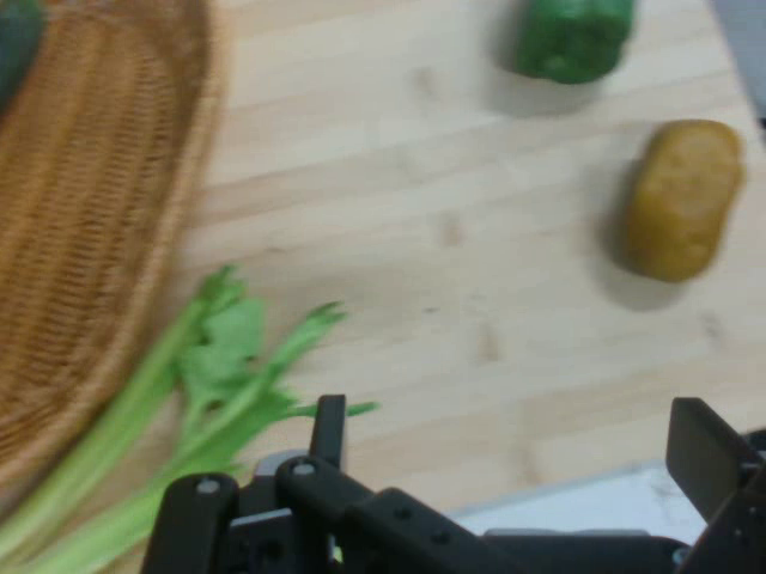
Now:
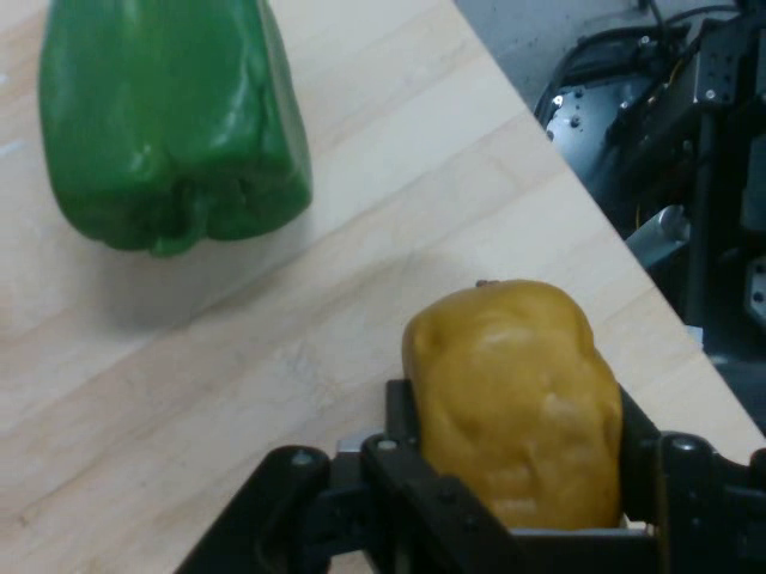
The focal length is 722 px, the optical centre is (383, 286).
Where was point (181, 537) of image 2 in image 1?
[496, 213]
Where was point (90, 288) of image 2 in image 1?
[482, 86]
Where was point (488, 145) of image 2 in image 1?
[709, 78]
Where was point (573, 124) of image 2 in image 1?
hidden
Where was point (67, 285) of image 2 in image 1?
[472, 81]
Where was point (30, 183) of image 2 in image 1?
[466, 29]
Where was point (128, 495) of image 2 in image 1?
[476, 186]
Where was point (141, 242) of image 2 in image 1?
[536, 57]
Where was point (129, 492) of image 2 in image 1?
[477, 184]
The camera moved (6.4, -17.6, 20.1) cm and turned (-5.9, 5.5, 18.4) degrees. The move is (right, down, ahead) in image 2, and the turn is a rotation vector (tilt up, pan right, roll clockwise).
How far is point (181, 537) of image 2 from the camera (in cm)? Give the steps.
Same point in image 1: (496, 213)
Lens distortion: small
Corrected for the turn = (496, 213) rotated by (5.9, -5.5, -18.4) degrees = (387, 118)
Shift in y = 118 - 537 = -419 px
Pixels from centre = 118 - 286 = -168 px
Depth = (focal length · move down - pixels from centre · move ahead) / shift = (722 · (-17.6) - (-168) · 20.1) / (-419) = (-12707.2 - (-3376.8)) / (-419) = -9330.4 / (-419) = 22.3 cm
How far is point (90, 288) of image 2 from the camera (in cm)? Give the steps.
Same point in image 1: (482, 86)
Lens distortion: small
Corrected for the turn = (482, 86) rotated by (5.9, -5.5, -18.4) degrees = (333, -5)
Shift in y = -5 - 288 = -293 px
Pixels from centre = -5 - 286 = -291 px
Depth = (focal length · move down - pixels from centre · move ahead) / shift = (722 · (-17.6) - (-291) · 20.1) / (-293) = (-12707.2 - (-5849.1)) / (-293) = -6858.1 / (-293) = 23.4 cm
